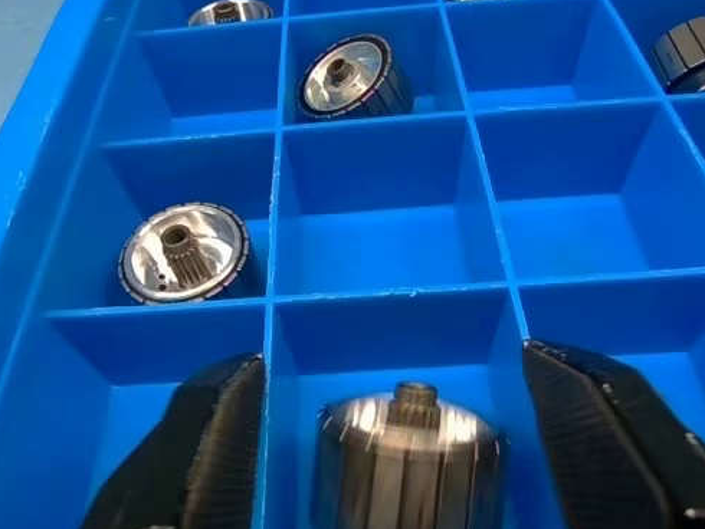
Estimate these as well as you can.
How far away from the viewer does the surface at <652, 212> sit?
Approx. 158 millimetres.
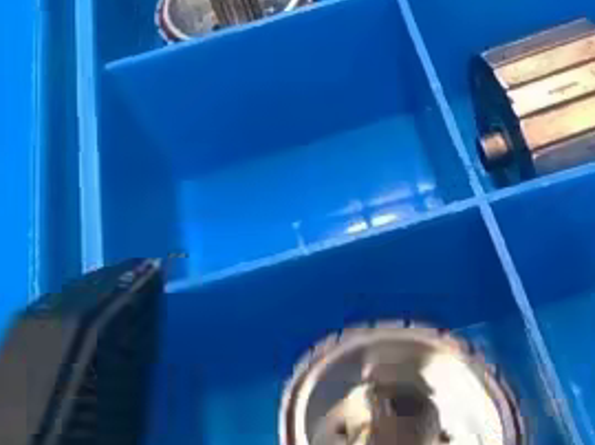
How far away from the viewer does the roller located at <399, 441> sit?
Approx. 122 millimetres.
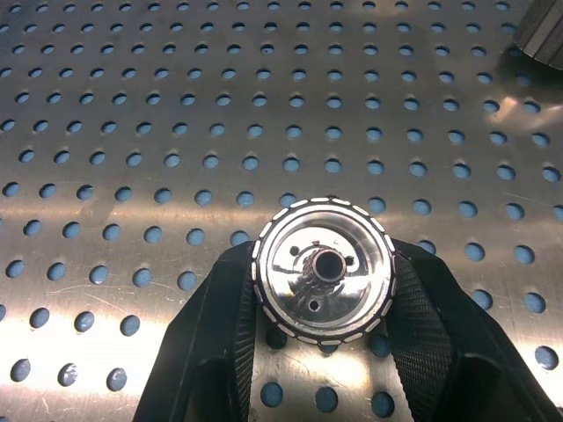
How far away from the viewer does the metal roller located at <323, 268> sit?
Approx. 84 millimetres.
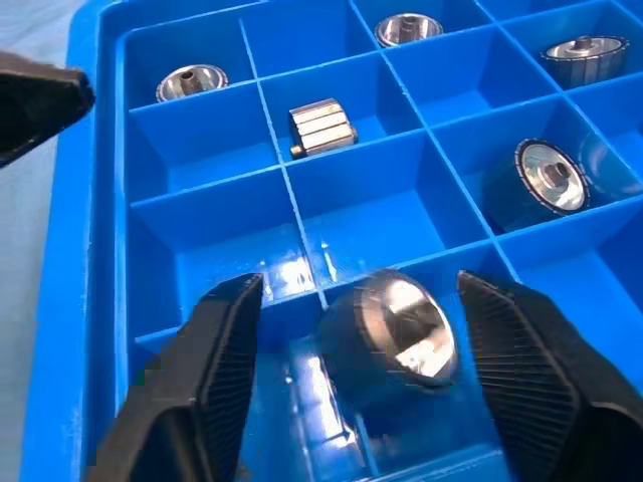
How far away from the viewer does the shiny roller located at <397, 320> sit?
Approx. 96 millimetres.
